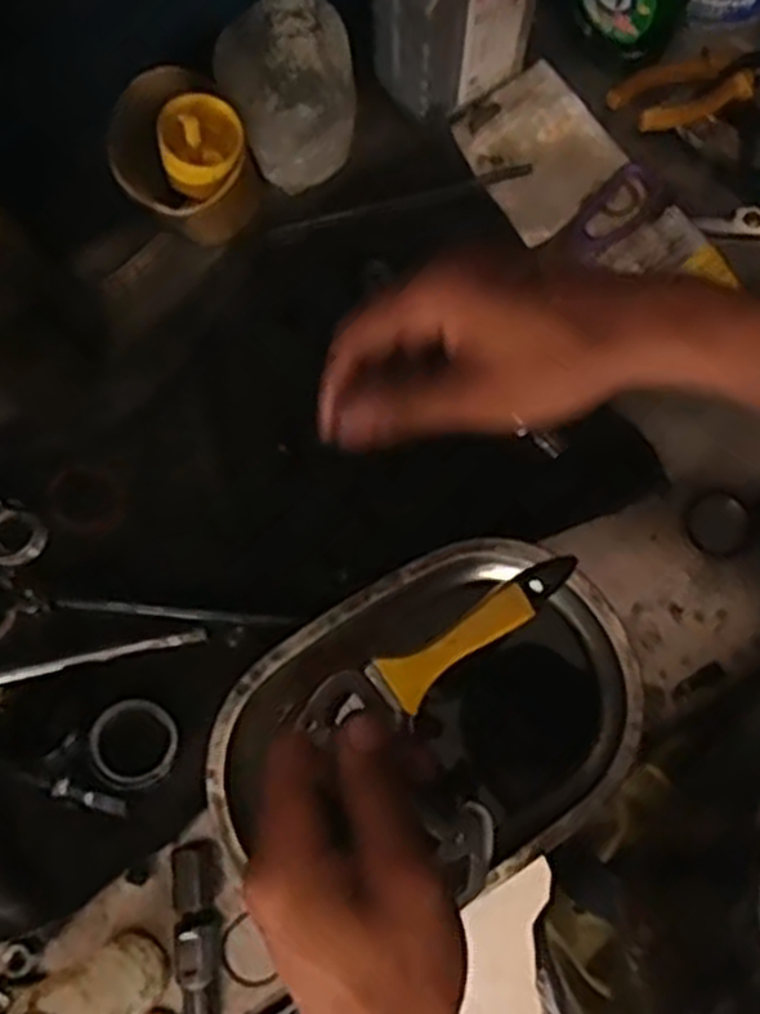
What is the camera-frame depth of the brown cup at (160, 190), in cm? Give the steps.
Edge pixels: (117, 100), (258, 210)
Physical span across the view ≈ 9.7 cm
Span in pixels = √((258 - 117)² + (210 - 100)²) = 179 px
Focal length ≈ 970 px
Distance from the camera = focal length · physical span / span in pixels = 970 · 9.7 / 179 = 52.6 cm
